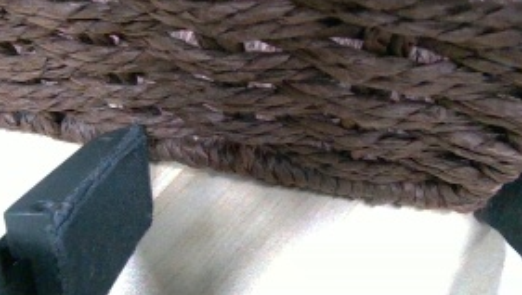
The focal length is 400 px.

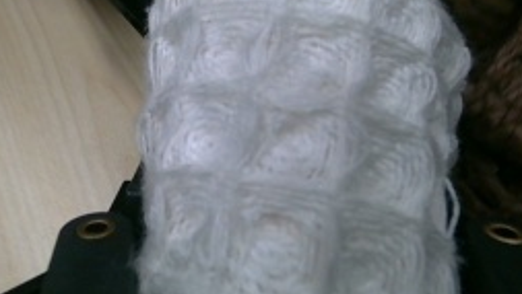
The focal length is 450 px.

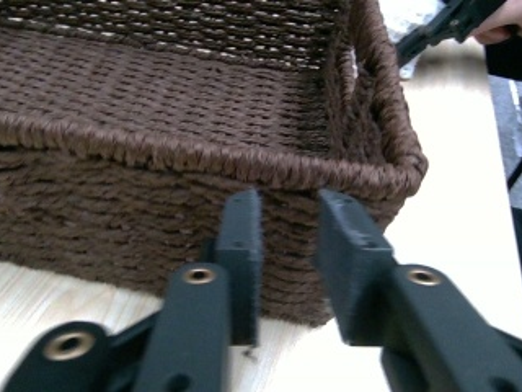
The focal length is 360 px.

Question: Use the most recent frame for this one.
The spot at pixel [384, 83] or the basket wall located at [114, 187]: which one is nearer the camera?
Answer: basket wall located at [114, 187]

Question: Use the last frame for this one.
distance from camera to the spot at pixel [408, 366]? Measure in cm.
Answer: 6.7

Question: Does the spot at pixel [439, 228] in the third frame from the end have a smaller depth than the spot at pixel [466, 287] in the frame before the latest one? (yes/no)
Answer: no

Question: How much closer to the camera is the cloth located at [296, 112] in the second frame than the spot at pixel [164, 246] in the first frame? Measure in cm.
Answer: 3.6

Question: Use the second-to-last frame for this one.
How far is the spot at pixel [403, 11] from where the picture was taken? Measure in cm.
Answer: 7.4

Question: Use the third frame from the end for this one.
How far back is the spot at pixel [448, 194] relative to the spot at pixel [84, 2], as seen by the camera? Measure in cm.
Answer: 2.5

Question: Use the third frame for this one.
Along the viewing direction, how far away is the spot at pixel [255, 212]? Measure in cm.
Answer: 9.0

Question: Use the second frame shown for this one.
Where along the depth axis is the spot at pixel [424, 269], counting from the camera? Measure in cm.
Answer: 6.5

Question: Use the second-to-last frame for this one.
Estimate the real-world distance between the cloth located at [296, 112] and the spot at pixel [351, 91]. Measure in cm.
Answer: 0.9

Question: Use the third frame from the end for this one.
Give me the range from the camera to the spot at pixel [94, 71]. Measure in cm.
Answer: 8.0

